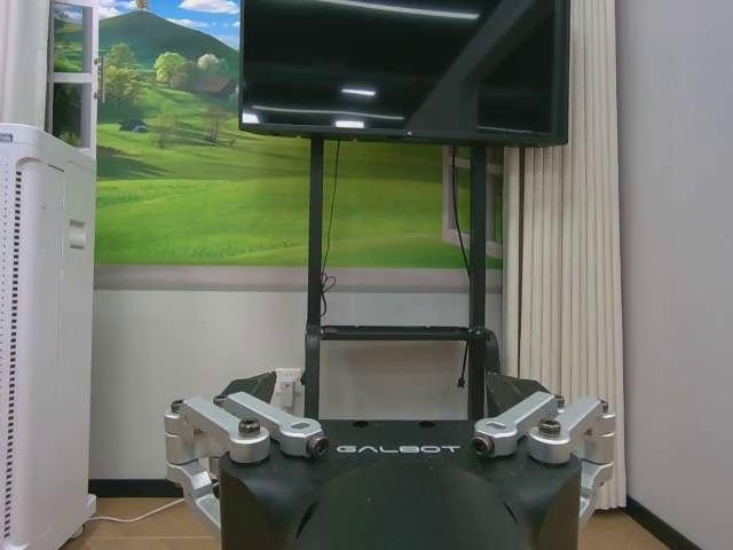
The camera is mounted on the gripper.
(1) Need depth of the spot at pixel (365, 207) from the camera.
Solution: 153 centimetres from the camera.
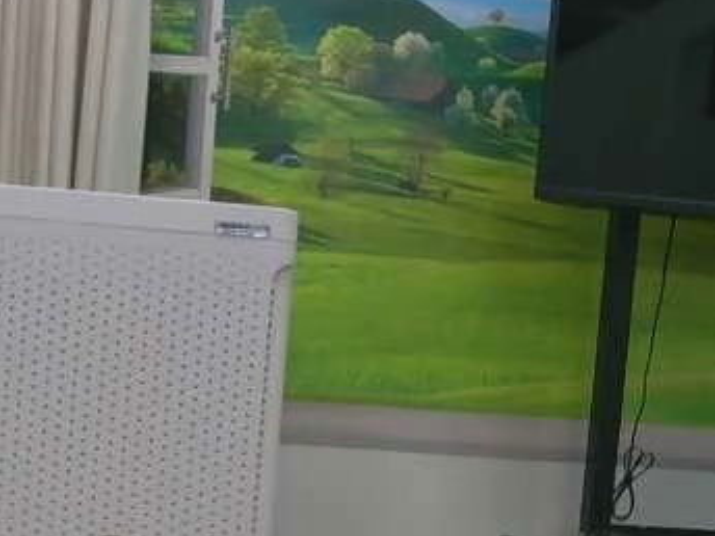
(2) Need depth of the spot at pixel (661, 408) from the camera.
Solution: 165 centimetres from the camera.
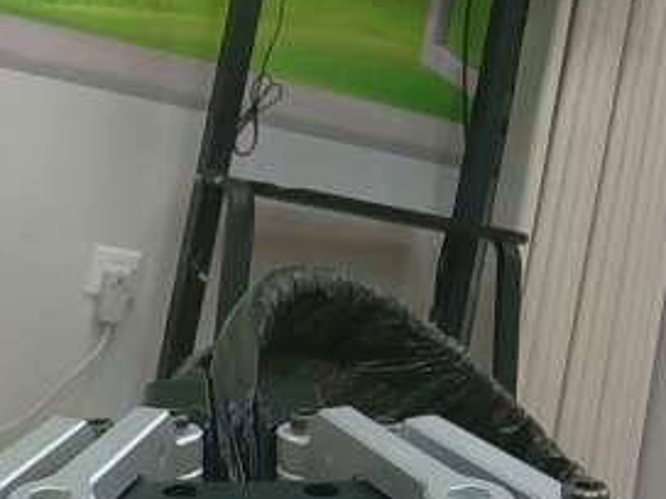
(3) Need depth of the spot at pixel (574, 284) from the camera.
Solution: 190 centimetres from the camera.
